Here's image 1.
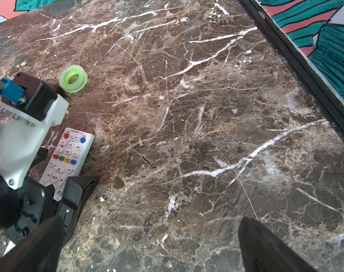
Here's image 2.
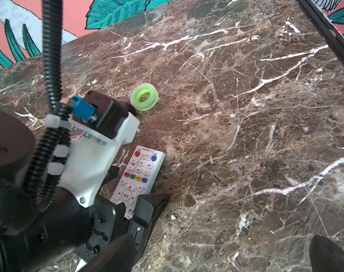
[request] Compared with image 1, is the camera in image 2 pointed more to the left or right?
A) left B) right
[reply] A) left
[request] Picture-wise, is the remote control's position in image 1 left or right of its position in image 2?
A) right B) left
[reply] B) left
